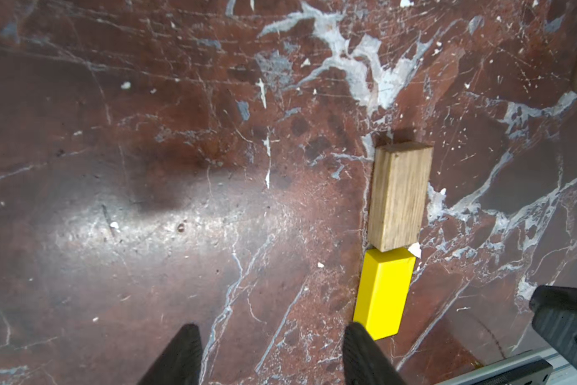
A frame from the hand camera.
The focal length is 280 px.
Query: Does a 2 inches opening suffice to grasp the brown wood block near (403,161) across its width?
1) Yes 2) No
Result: 1) Yes
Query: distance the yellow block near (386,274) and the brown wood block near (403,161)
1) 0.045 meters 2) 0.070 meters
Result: 2) 0.070 meters
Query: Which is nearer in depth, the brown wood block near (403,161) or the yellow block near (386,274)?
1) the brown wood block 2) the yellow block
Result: 1) the brown wood block
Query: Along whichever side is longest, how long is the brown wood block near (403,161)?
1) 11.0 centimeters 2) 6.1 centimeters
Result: 2) 6.1 centimeters
